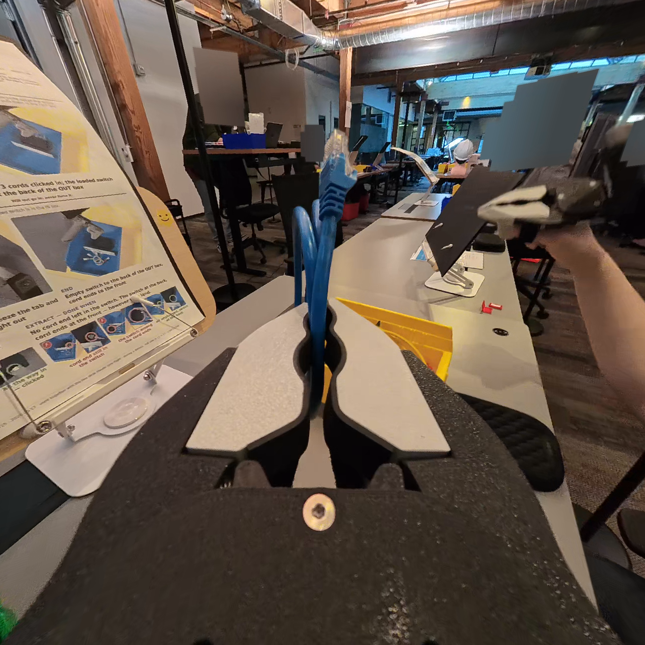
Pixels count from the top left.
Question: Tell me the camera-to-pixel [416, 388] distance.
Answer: approximately 8.0 cm

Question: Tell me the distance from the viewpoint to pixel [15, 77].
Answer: approximately 32.0 cm

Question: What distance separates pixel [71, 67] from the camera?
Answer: approximately 319.7 cm

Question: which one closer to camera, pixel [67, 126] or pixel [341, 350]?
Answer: pixel [341, 350]

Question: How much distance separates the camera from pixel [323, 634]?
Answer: approximately 3.7 cm

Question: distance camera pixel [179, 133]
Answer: approximately 459.7 cm

